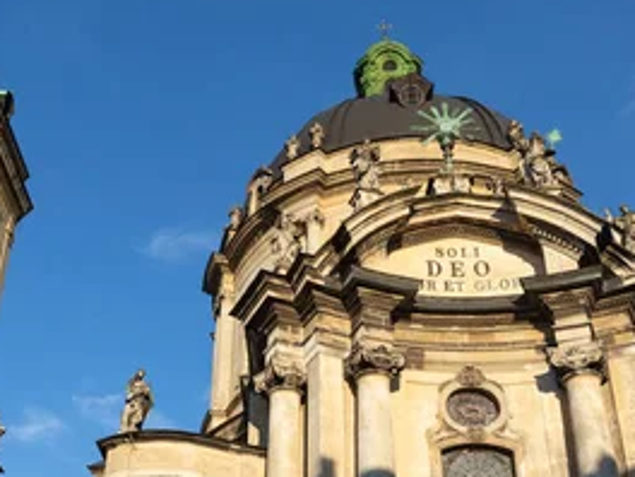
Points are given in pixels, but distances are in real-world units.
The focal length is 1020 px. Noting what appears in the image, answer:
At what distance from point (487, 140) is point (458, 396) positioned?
495 inches

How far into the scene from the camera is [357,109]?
35350mm

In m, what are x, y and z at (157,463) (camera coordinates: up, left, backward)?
(-4.76, 3.37, -21.15)

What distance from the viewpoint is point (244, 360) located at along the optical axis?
30.1m

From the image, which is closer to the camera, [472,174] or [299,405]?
[299,405]

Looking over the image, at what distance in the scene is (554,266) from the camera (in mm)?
23968

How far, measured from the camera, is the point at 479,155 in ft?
106

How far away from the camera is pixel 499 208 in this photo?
24.6 m

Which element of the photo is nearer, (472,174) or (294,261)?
(294,261)

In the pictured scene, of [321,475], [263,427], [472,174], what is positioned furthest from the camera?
[472,174]

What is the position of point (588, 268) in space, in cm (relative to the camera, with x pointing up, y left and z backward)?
(-67, -587, -2280)

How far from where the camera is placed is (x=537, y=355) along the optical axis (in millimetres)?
22892

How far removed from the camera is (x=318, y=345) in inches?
863

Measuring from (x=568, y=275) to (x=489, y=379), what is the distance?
2.80m

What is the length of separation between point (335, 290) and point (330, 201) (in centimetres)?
842

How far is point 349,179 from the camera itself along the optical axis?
100 feet

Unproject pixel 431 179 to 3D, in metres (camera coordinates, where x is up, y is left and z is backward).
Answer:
(1.42, -2.76, -25.24)

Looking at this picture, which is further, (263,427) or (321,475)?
(263,427)

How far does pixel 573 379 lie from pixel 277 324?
20.8ft

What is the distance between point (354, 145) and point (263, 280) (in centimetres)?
1036

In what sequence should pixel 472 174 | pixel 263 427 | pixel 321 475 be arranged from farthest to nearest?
pixel 472 174 > pixel 263 427 > pixel 321 475

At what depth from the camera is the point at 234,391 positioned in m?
29.8

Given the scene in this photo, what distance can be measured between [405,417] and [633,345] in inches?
197
